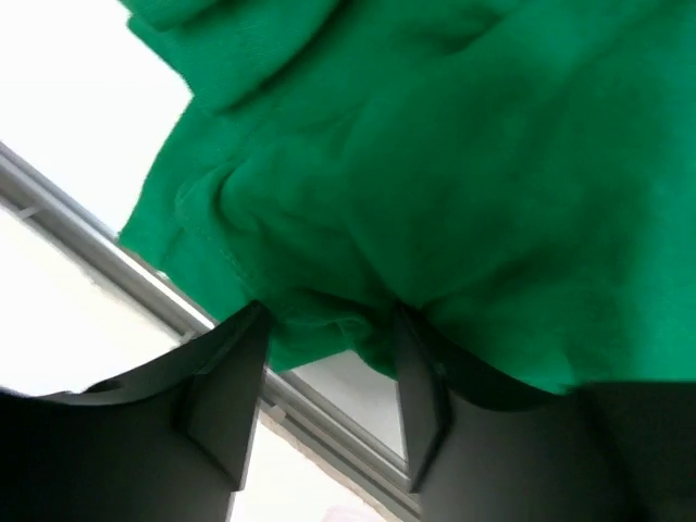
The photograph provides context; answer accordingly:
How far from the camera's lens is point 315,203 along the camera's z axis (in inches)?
4.83

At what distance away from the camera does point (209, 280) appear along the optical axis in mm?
162

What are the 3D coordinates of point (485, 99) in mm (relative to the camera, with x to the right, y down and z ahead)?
(33, -40, 100)

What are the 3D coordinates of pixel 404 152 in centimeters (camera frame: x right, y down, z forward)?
(1.4, -3.0, 11.0)

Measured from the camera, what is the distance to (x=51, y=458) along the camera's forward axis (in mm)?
45

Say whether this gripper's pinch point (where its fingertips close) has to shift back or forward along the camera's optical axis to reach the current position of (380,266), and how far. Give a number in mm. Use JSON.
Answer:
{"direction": "back", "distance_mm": 23}

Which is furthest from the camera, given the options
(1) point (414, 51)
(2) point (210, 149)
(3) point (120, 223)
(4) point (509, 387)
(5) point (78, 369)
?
(5) point (78, 369)

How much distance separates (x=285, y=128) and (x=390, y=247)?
45 mm

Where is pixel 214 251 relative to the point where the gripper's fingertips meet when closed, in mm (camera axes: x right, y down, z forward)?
(-41, -22, 0)

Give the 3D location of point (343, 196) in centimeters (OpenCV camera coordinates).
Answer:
(-0.1, -2.0, 11.8)

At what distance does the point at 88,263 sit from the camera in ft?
0.628

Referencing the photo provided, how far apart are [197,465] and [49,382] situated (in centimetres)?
22.7

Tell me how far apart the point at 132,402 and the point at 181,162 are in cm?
10.3

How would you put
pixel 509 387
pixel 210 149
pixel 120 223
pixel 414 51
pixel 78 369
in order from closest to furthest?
pixel 509 387
pixel 414 51
pixel 210 149
pixel 120 223
pixel 78 369

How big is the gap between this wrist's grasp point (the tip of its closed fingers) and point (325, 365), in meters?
0.040

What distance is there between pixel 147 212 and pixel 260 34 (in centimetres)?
8.7

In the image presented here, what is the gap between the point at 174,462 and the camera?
2.70 inches

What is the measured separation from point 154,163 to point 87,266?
0.075 meters

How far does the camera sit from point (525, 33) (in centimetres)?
9.2

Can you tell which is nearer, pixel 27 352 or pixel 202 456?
pixel 202 456

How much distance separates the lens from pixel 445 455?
0.234 ft

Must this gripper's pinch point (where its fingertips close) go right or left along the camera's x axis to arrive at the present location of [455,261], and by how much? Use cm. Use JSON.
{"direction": "right", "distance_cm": 3.6}

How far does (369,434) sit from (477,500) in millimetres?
139

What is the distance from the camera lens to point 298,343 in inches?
6.25

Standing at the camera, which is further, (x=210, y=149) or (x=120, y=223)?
(x=120, y=223)

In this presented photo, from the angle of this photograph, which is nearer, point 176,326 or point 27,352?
point 176,326

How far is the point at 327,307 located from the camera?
0.141 metres
